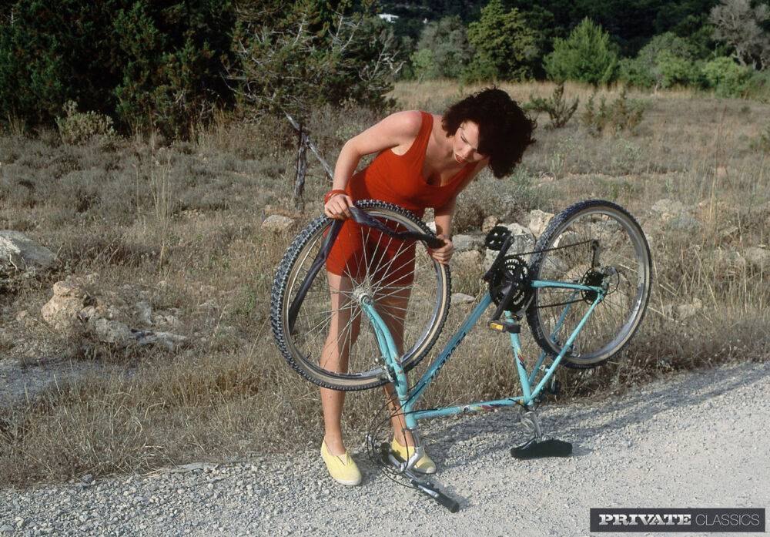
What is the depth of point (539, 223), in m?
8.953
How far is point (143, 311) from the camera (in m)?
6.410
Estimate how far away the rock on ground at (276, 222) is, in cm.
829.7
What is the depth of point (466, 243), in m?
8.352
